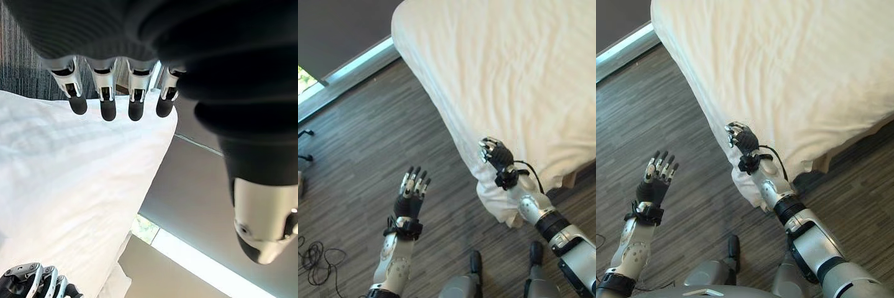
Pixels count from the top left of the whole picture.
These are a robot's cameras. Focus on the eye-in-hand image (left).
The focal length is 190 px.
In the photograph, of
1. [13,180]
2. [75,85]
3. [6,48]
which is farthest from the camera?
[6,48]

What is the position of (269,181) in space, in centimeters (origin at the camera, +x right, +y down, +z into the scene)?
(4.9, 1.4, 8.3)

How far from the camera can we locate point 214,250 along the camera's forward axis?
5.131ft

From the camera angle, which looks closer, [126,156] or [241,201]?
[241,201]

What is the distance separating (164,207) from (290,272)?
3.324 feet

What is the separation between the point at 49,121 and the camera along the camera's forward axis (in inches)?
14.14

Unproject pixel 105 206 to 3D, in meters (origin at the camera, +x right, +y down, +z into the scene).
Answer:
(-0.111, 0.146, 0.477)

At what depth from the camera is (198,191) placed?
1.504 m

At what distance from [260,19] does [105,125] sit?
448 mm

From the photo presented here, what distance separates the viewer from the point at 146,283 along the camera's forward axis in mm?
1362

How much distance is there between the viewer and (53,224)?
313 millimetres

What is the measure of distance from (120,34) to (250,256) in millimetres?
145

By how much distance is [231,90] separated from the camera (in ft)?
0.209

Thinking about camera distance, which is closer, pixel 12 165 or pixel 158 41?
pixel 158 41

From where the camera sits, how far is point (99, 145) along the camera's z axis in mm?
431

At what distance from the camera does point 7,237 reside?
0.240m

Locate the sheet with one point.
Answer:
[45,180]

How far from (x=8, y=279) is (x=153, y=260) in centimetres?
150.8
